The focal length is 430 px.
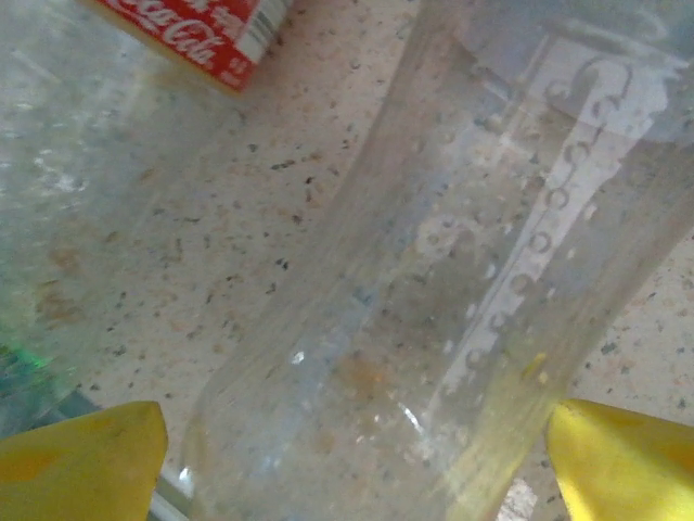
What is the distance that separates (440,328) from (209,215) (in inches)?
2.94

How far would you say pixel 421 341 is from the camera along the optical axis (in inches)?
4.71

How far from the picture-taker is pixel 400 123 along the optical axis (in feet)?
0.371

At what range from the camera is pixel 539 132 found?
10.7 cm

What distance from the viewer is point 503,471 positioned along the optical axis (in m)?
0.120

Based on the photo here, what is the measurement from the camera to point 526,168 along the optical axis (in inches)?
4.29

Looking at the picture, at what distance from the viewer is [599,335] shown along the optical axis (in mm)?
111

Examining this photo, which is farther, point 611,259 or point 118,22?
point 611,259

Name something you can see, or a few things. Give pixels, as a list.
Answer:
- clear bottle (434, 271)

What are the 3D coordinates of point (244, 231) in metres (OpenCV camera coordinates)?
(-0.031, -0.010, 0.125)

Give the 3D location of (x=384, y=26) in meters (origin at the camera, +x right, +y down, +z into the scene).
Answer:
(0.009, -0.063, 0.111)

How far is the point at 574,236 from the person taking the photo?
0.358 ft

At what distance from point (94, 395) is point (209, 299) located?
56 millimetres

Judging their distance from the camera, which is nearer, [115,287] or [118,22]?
[118,22]

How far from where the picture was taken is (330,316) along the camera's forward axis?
123 millimetres

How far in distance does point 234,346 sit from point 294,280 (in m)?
0.029

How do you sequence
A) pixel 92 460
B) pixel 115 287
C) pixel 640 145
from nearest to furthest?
pixel 92 460, pixel 640 145, pixel 115 287

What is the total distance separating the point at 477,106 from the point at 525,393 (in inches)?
3.07
